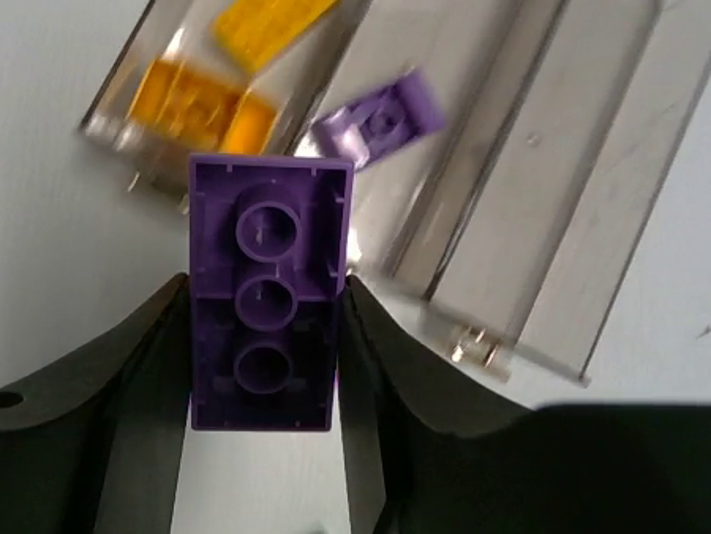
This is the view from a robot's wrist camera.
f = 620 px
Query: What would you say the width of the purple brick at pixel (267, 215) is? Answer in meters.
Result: About 0.031 meters, judging by the image.
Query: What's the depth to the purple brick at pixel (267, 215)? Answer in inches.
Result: The purple brick at pixel (267, 215) sits about 4.9 inches away.
